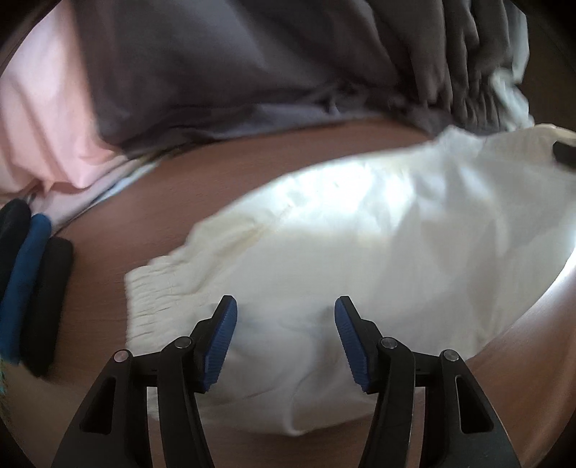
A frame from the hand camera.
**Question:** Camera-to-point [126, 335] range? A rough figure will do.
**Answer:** 142 millimeters

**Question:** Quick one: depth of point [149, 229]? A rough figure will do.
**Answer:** 216 millimeters

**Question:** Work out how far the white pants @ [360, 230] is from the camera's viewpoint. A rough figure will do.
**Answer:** 169 millimeters

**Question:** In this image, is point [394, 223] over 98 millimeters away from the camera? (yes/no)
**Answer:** yes

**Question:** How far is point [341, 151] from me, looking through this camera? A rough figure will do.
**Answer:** 257 millimeters

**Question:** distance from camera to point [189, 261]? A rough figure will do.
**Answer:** 173 millimeters

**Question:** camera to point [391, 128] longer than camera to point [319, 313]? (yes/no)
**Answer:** yes

